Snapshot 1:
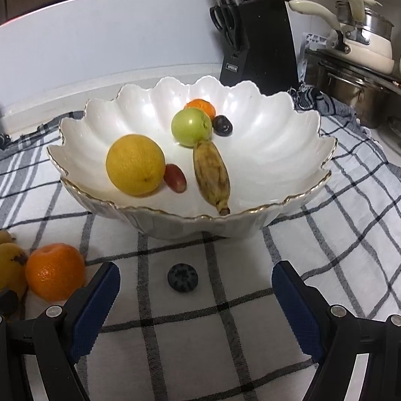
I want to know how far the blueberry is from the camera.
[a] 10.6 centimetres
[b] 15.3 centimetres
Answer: b
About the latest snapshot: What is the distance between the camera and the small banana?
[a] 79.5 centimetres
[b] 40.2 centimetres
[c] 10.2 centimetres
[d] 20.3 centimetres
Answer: d
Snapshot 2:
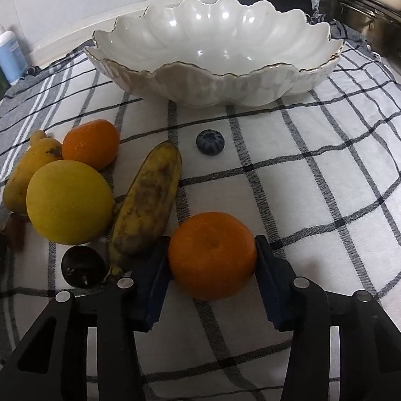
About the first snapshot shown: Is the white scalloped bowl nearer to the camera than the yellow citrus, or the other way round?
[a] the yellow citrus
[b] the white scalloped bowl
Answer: b
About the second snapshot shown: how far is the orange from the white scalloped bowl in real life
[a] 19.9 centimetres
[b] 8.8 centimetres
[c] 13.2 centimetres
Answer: c
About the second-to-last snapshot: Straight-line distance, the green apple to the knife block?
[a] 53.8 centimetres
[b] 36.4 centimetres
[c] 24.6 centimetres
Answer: c
